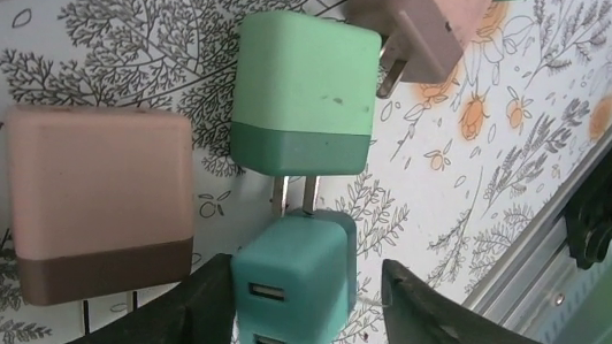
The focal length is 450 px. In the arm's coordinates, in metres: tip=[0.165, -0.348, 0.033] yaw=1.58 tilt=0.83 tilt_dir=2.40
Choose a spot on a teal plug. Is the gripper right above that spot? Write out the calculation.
Teal plug: pixel (291, 295)
Going straight down, the gripper lands at: (307, 265)
Gap right in the image ≈ -0.018 m
Gap up in the image ≈ 0.003 m
Image right, in the arm's axes = (cos(yaw), sin(yaw)) = (cos(1.58), sin(1.58)) = (-0.009, 1.000)
Image up, in the arm's axes = (-sin(yaw), cos(yaw)) = (-1.000, -0.009)
Move = gap right * image right + gap up * image up = -0.018 * (-0.009, 1.000) + 0.003 * (-1.000, -0.009) = (-0.003, -0.018) m
Goal = tip + move = (0.165, -0.348) + (-0.003, -0.018) = (0.162, -0.366) m
Distance to move = sqrt((-0.003)^2 + (-0.018)^2) = 0.018 m
Lined up (within 0.02 m)? 0.018 < 0.02, so yes
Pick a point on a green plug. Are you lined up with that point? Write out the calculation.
Green plug: pixel (306, 88)
Going straight down, the gripper lands at: (307, 265)
Gap right in the image ≈ -0.003 m
Gap up in the image ≈ 0.057 m
Image right, in the arm's axes = (cos(yaw), sin(yaw)) = (cos(1.58), sin(1.58)) = (-0.009, 1.000)
Image up, in the arm's axes = (-sin(yaw), cos(yaw)) = (-1.000, -0.009)
Move = gap right * image right + gap up * image up = -0.003 * (-0.009, 1.000) + 0.057 * (-1.000, -0.009) = (-0.057, -0.004) m
Goal = tip + move = (0.165, -0.348) + (-0.057, -0.004) = (0.108, -0.352) m
Distance to move = sqrt((-0.057)^2 + (-0.004)^2) = 0.057 m
Lined up (within 0.02 m)? 0.057 >= 0.02, so no
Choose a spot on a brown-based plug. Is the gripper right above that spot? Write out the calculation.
Brown-based plug: pixel (96, 197)
Going straight down, the gripper lands at: (307, 265)
Gap right in the image ≈ -0.062 m
Gap up in the image ≈ 0.035 m
Image right, in the arm's axes = (cos(yaw), sin(yaw)) = (cos(1.58), sin(1.58)) = (-0.009, 1.000)
Image up, in the arm's axes = (-sin(yaw), cos(yaw)) = (-1.000, -0.009)
Move = gap right * image right + gap up * image up = -0.062 * (-0.009, 1.000) + 0.035 * (-1.000, -0.009) = (-0.034, -0.062) m
Goal = tip + move = (0.165, -0.348) + (-0.034, -0.062) = (0.131, -0.410) m
Distance to move = sqrt((-0.034)^2 + (-0.062)^2) = 0.071 m
Lined up (within 0.02 m)? 0.071 >= 0.02, so no
